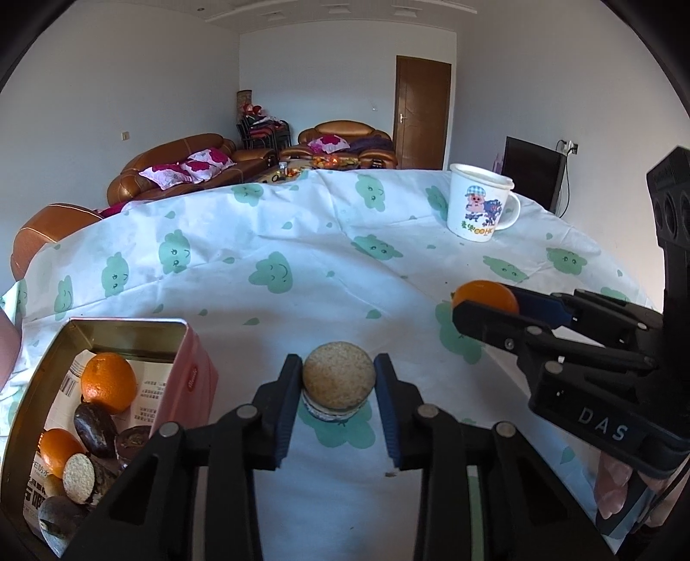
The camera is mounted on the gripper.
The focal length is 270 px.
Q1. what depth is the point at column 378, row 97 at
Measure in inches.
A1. About 125.9 in.

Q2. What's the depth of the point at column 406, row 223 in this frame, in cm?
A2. Approximately 36.7 cm.

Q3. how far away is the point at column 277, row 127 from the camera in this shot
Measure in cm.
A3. Approximately 334.3 cm.

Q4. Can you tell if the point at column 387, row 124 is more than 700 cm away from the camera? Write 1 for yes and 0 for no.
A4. 0

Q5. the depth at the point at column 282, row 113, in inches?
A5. I'd say 137.5 in.

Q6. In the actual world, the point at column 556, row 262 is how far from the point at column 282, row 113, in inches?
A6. Approximately 177.6 in.

